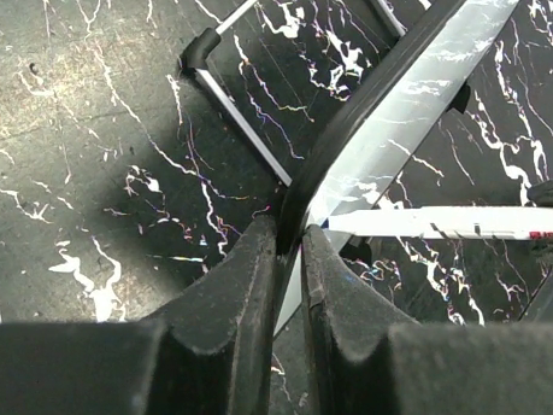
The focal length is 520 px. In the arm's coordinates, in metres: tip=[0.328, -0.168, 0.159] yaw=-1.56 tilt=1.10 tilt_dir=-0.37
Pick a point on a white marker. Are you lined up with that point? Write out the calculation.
White marker: pixel (509, 222)
Where the gripper would land, going straight down: (125, 223)
Error right in the image ≈ 0.057 m
Error up in the image ≈ 0.001 m
Image right, in the arm's axes = (cos(yaw), sin(yaw)) = (cos(-1.56), sin(-1.56)) = (0.011, -1.000)
Image up, in the arm's axes = (-sin(yaw), cos(yaw)) = (1.000, 0.011)
Move = error right × image right + error up × image up = 0.057 × (0.011, -1.000) + 0.001 × (1.000, 0.011) = (0.002, -0.057) m
Goal = tip + move = (0.328, -0.168) + (0.002, -0.057) = (0.330, -0.225) m
Distance to move = √(0.002² + (-0.057)²) = 0.057 m
Lined up (within 0.02 m)? 0.057 ≥ 0.02, so no
